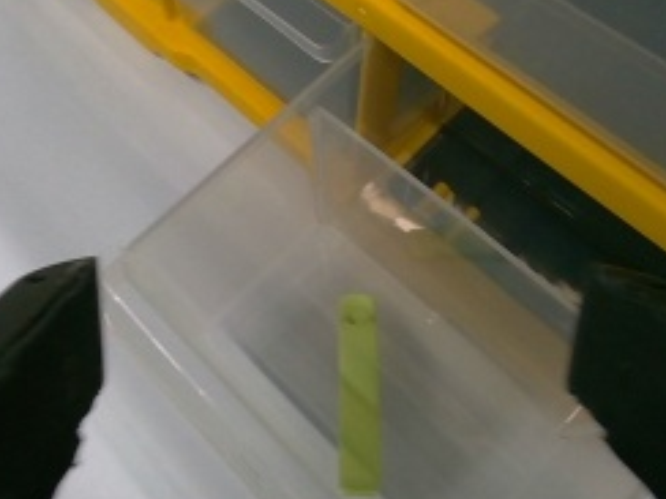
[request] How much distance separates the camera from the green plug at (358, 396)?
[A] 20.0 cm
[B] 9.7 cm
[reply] [A]
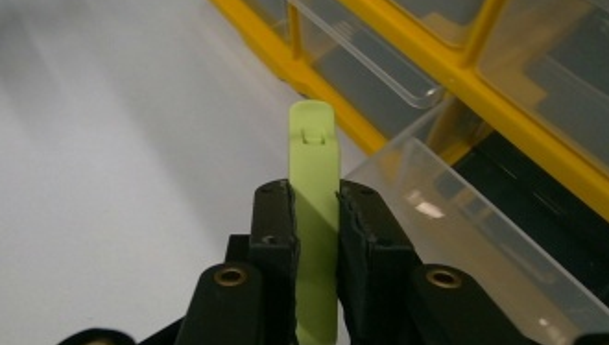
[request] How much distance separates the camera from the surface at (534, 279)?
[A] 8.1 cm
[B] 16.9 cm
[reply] [B]
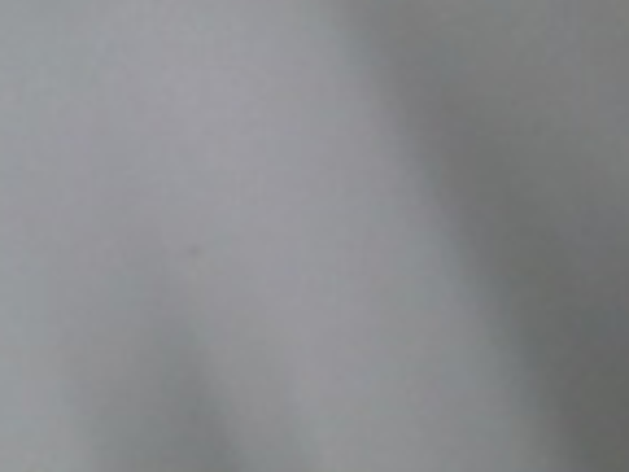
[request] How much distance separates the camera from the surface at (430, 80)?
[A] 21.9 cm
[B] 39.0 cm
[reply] [A]
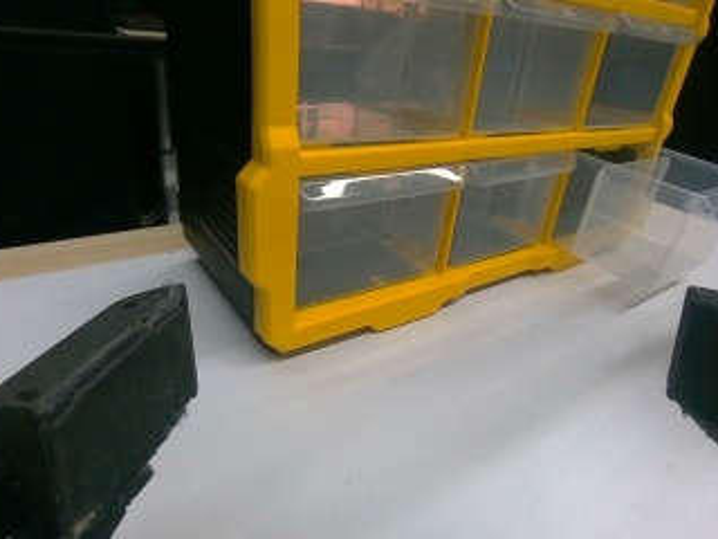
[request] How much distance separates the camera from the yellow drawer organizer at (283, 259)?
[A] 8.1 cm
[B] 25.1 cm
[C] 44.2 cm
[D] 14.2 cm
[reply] [B]
